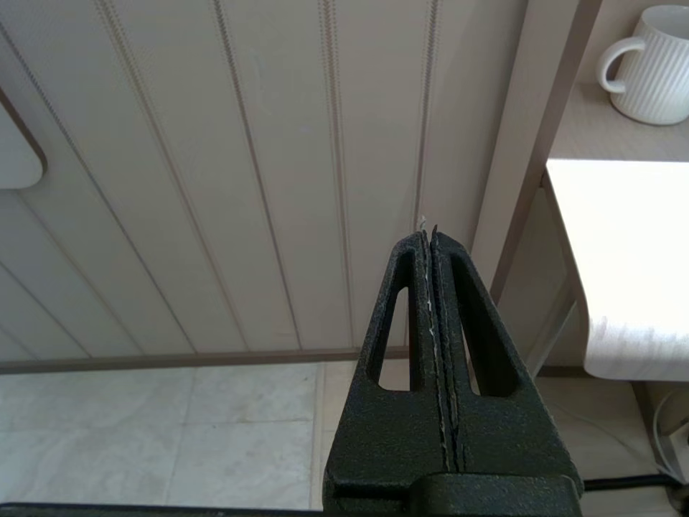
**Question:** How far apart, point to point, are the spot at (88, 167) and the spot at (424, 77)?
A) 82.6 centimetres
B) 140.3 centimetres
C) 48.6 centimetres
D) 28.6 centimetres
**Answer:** C)

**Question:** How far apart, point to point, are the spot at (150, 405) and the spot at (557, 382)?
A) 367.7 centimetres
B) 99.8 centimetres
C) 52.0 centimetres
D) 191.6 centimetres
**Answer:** B)

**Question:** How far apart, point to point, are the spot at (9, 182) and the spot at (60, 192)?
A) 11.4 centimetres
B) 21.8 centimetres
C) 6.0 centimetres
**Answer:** C)

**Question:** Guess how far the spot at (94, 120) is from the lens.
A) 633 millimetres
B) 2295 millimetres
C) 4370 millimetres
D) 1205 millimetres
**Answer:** A)

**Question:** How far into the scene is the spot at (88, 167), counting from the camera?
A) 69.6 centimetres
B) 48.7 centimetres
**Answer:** A)

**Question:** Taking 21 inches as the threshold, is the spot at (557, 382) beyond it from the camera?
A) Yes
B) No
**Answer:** A)

